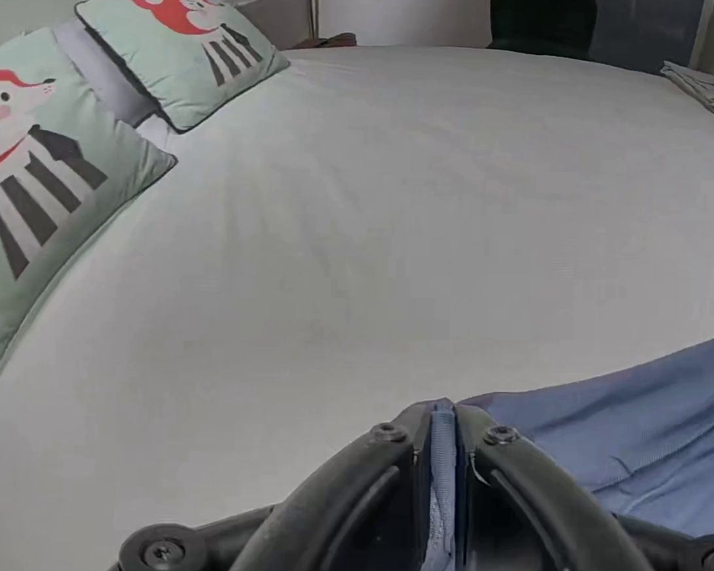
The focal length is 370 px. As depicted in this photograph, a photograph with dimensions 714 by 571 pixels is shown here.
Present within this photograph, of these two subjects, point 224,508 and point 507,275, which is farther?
point 507,275

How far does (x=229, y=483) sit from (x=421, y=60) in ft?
2.996

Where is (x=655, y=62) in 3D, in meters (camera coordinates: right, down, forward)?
(2.040, -1.613, 1.717)

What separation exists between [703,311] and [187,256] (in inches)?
19.43

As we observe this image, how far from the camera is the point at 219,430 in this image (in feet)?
0.780

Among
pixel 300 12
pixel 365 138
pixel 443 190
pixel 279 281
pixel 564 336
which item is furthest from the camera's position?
pixel 300 12

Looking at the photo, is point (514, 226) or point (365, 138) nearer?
point (514, 226)

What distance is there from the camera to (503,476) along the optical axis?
71mm

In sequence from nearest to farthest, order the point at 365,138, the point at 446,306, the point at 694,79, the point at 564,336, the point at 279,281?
the point at 564,336
the point at 446,306
the point at 279,281
the point at 365,138
the point at 694,79

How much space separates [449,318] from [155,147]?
1.657 ft

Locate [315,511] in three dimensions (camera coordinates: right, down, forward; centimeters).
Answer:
(-1.0, 4.5, 6.7)

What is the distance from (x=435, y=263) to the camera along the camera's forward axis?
31.2 centimetres

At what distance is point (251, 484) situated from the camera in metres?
0.210

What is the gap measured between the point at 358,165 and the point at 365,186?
0.054 m

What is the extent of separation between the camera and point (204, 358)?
279 mm

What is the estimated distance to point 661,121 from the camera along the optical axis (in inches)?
19.42

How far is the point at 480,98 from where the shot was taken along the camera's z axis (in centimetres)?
57.7

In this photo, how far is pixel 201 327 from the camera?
30.0 cm

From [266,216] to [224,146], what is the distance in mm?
236

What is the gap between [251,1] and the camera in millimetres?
1497

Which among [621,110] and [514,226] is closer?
[514,226]

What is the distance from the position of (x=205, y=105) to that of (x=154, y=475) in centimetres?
65.0

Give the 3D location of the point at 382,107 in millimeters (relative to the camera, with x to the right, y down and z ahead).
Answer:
(33, -297, 578)
